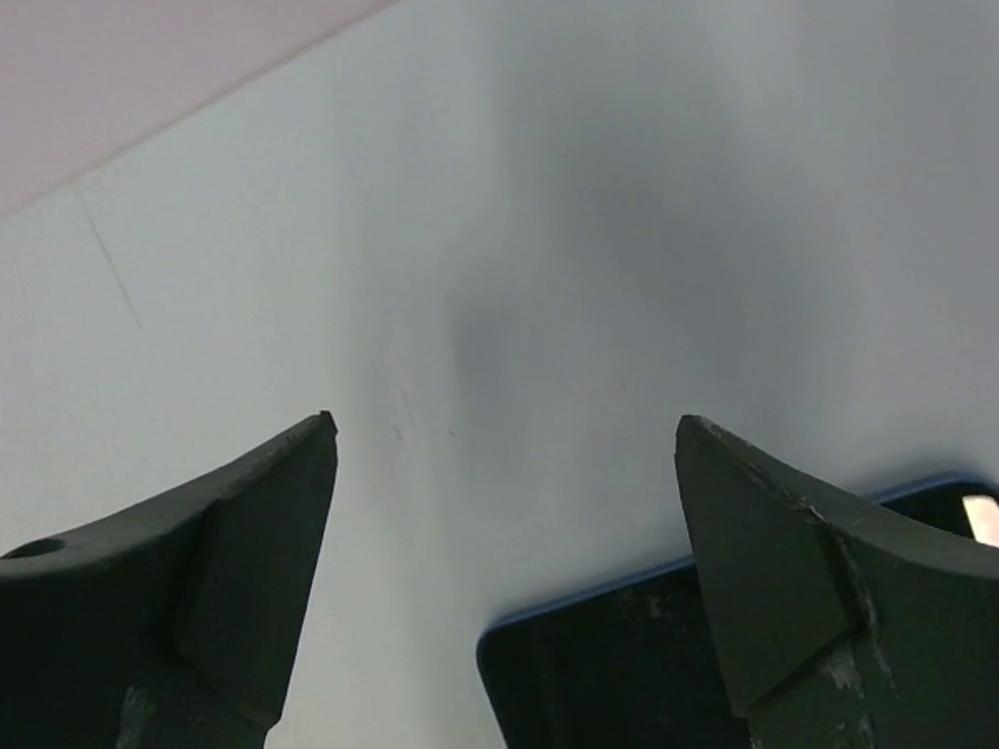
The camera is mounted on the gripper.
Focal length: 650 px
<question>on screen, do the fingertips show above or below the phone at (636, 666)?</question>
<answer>Above.</answer>
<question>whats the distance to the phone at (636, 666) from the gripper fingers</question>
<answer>8.5 cm.</answer>
